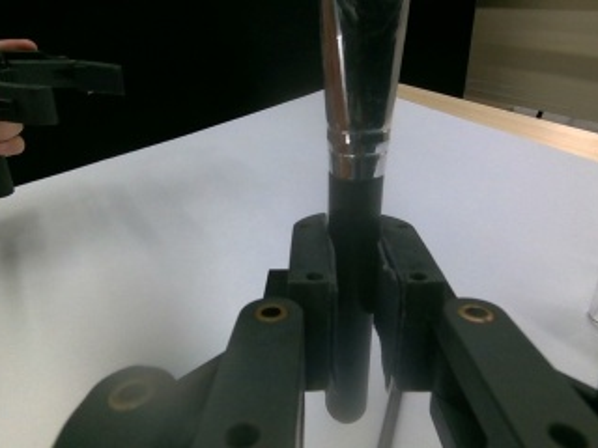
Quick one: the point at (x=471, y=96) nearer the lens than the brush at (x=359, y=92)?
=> no
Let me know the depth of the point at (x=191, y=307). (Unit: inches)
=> 10.8 in
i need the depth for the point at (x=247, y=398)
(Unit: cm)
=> 4.9 cm
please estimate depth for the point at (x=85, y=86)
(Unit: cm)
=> 33.8 cm
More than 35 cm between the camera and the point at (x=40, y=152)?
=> yes
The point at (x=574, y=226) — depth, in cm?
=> 27.7 cm
